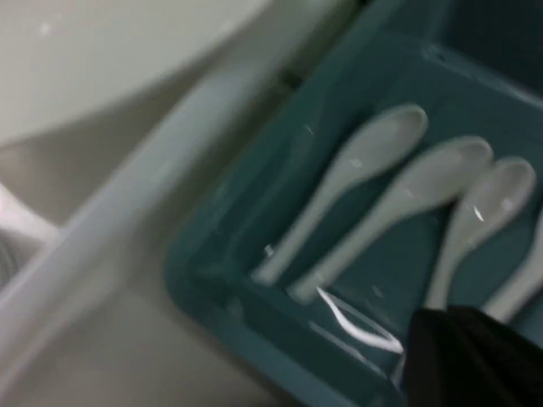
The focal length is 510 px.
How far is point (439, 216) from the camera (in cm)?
35.9
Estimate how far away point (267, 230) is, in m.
0.356
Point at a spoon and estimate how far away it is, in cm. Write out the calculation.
Position in the image: (448, 167)
Edges: (289, 294), (484, 140)
Size in pixels = √((484 - 289)² + (294 - 140)²) = 248 px
True size ≈ 16.9 cm
Depth = focal length · true size / size in pixels = 510 · 16.9 / 248 = 34.8 cm
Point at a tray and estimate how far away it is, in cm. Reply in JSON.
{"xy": [463, 74], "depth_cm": 39.9}
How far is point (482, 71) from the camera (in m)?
0.397
